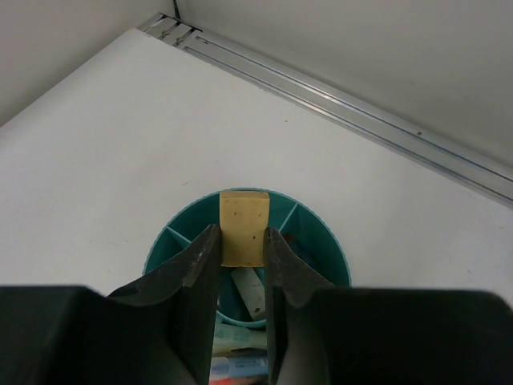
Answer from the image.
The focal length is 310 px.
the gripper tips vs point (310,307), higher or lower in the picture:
higher
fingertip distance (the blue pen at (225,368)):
91 mm
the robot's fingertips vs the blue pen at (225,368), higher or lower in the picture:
higher
